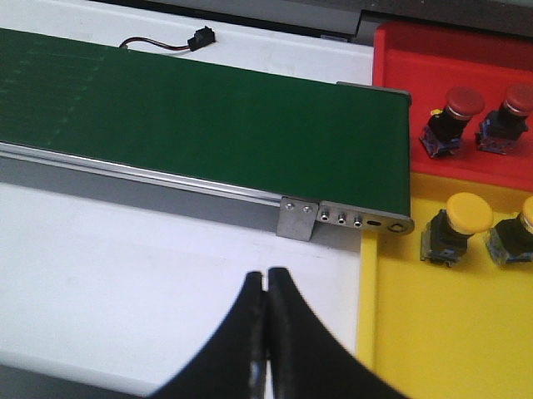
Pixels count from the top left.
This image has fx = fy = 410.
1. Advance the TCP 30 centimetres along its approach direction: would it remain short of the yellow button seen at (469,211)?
No.
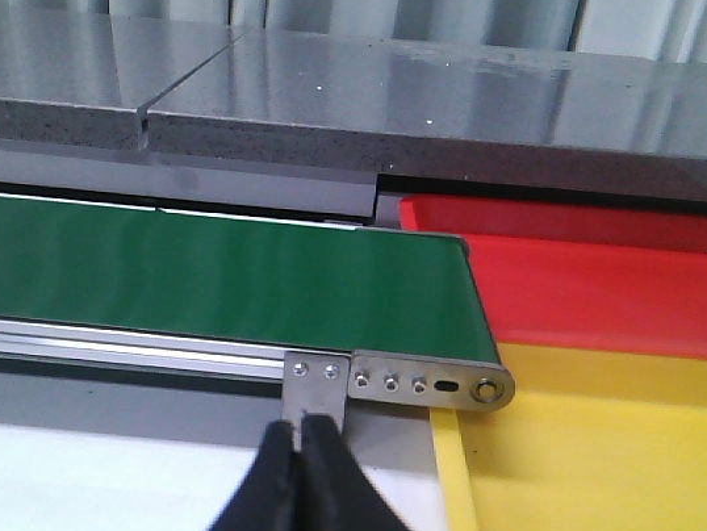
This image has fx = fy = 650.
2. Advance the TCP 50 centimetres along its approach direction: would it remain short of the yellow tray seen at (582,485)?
No.
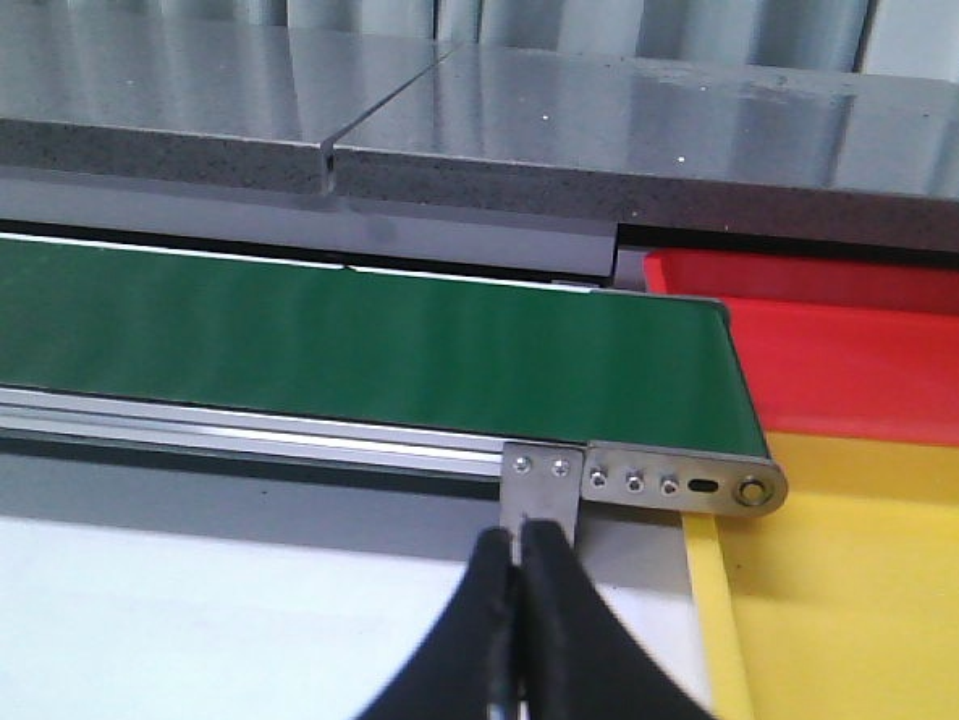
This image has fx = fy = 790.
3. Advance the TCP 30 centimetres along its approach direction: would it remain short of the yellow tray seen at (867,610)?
No.
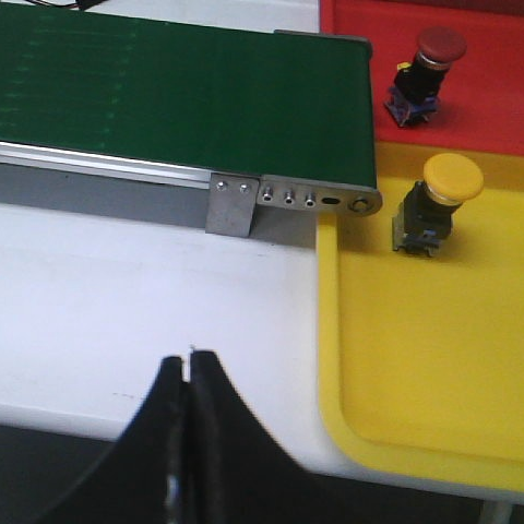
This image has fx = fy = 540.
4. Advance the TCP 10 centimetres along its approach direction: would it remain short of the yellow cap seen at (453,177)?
Yes.
